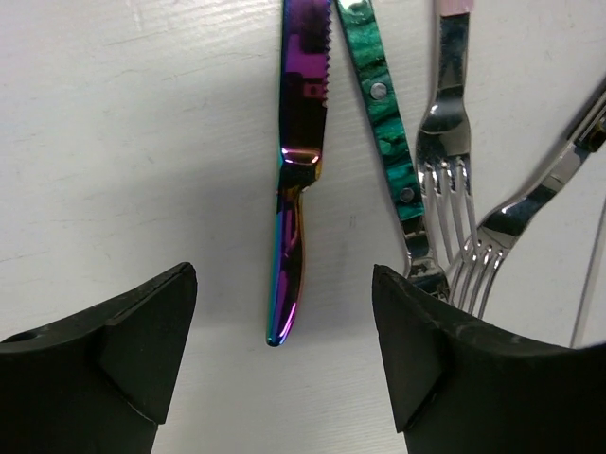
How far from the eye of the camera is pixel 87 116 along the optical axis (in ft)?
0.507

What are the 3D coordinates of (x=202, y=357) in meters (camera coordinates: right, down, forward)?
(-0.056, 0.076, 0.221)

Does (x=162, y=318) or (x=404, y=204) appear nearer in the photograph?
(x=162, y=318)

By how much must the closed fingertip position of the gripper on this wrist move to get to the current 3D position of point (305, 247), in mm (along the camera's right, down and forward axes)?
(10, -8, 38)

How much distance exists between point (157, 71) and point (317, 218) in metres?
0.094

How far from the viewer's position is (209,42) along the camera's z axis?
0.143m

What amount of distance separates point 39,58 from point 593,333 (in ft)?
1.044

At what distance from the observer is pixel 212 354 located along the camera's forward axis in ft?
0.721

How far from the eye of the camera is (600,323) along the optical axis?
0.717 ft

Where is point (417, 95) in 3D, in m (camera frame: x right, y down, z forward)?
(0.051, -0.057, 0.155)

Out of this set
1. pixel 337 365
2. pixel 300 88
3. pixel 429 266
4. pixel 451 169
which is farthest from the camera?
pixel 337 365

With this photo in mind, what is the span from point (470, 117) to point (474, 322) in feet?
0.350

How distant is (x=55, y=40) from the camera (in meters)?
0.141

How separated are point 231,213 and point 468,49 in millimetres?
121

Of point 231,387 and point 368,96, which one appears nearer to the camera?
point 368,96

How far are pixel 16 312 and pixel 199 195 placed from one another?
0.128 metres

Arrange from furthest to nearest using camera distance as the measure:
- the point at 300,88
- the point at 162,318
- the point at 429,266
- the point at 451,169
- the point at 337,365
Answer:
1. the point at 337,365
2. the point at 429,266
3. the point at 451,169
4. the point at 300,88
5. the point at 162,318

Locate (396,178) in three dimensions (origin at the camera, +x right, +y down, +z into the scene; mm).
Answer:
(44, -23, 164)

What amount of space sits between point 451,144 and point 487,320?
0.111 meters

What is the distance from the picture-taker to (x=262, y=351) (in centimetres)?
22.0

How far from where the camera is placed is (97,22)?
0.139m

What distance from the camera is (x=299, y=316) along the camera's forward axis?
0.208 meters

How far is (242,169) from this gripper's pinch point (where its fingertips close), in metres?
0.051

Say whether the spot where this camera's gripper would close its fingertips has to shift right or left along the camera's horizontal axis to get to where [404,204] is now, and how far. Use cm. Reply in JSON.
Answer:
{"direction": "right", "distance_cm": 5.6}

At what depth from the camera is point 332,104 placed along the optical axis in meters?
0.156

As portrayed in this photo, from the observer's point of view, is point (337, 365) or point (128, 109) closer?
point (128, 109)

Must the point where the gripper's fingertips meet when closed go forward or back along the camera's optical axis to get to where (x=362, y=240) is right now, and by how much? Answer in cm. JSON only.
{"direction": "forward", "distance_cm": 3.7}
